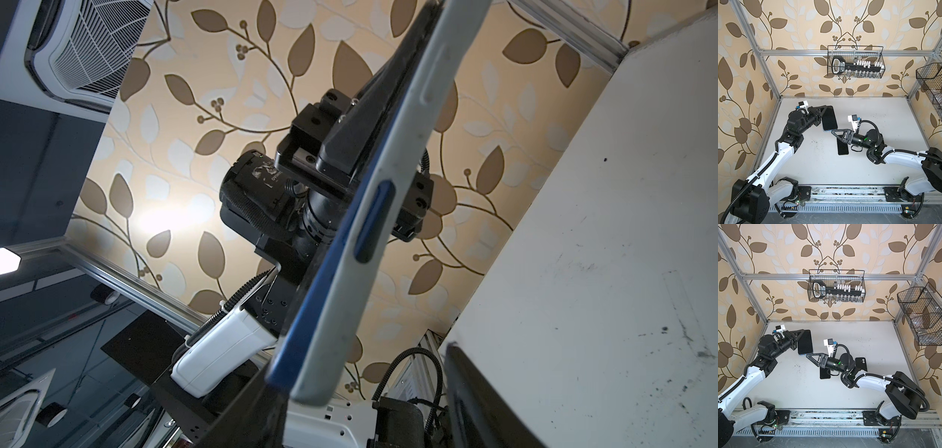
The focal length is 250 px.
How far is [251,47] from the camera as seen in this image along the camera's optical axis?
1.903 ft

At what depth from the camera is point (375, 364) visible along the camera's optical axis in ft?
2.239

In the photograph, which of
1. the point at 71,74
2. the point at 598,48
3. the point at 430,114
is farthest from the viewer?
the point at 71,74

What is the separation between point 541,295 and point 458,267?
0.246 metres

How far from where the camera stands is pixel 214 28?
575mm

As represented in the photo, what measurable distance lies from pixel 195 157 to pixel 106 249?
33.3 cm

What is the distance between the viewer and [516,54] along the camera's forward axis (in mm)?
579

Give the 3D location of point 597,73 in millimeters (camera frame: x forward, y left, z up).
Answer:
(581, -531, 315)

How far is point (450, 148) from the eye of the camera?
0.607 m

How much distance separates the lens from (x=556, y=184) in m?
0.505

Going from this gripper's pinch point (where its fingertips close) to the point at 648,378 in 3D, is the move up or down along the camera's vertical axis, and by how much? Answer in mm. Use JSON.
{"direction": "down", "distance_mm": 95}

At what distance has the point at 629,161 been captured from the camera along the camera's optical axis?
38.1 cm

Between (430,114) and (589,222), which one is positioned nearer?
(430,114)

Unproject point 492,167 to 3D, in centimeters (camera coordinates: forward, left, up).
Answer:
(61.2, -30.2, 11.4)

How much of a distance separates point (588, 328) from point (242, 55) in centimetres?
79.1

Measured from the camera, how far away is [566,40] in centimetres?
57.0

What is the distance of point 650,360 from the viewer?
247 mm

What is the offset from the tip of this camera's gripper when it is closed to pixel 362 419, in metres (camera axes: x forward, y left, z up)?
(0.239, 0.007, -0.200)

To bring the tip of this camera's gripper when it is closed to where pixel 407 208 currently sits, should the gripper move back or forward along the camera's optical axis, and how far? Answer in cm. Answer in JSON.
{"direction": "forward", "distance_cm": 5.9}

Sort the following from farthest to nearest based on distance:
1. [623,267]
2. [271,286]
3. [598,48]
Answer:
[598,48] > [623,267] > [271,286]

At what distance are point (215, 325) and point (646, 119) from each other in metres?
0.664

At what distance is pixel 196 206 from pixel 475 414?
28.79 inches

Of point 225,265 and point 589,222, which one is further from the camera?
point 225,265

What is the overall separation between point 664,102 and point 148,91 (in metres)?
0.994

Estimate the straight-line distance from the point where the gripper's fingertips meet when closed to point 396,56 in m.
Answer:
0.122

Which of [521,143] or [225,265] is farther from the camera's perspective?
[225,265]

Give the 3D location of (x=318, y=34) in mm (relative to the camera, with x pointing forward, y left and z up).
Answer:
(576, 113, 394)
